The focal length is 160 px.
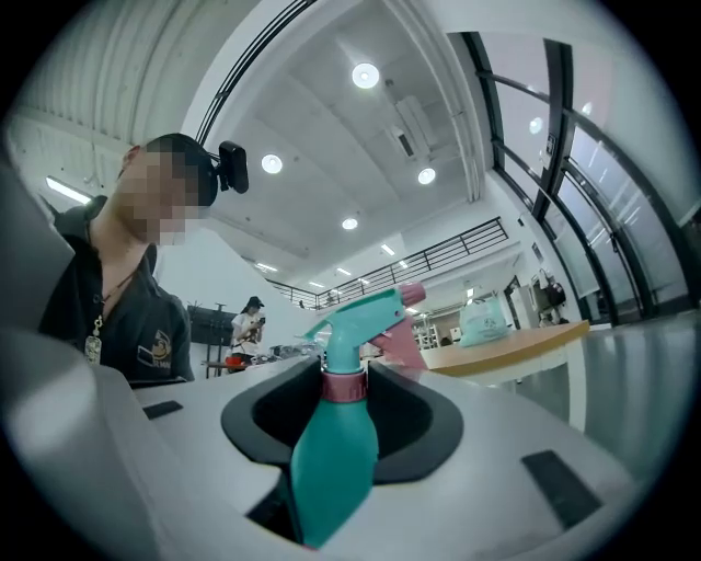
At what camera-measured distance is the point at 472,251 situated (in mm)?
3832

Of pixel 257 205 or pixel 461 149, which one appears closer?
pixel 461 149

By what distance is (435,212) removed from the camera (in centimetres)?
458.5

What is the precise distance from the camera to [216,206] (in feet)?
13.31

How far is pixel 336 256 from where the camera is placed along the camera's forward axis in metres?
6.25

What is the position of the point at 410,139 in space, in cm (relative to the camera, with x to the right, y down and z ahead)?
(148.5, -319.3, 302.1)

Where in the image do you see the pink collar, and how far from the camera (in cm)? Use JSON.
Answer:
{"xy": [345, 387], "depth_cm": 9.3}

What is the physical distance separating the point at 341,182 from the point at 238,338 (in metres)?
4.23

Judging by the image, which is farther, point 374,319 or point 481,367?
point 481,367

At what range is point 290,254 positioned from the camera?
6.62 m

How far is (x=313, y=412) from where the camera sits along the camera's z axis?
0.09 meters

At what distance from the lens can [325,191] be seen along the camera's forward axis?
4299mm

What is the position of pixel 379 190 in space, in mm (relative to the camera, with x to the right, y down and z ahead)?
(963, -2513, 4361)

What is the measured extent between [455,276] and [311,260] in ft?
17.20

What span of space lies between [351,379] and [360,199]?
514.3 centimetres

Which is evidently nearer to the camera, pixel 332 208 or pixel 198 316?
pixel 198 316

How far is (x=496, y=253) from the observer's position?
130.97 inches

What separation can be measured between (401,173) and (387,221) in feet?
5.39
